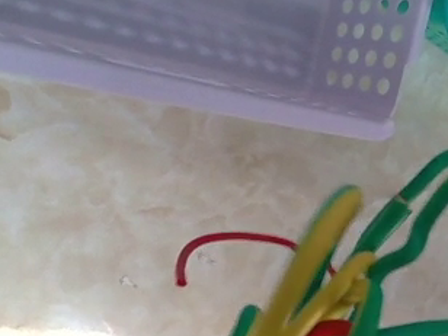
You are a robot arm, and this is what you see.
I wonder if pixel (416, 95) is further away from the camera than pixel (90, 275). Yes or no?
yes

Tell me the distance from the camera to pixel (50, 271).
33.0 centimetres

dist pixel (230, 216) to pixel (416, 95)?
17.6 centimetres

Distance between pixel (155, 329) and pixel (50, 271) please
7.9 centimetres

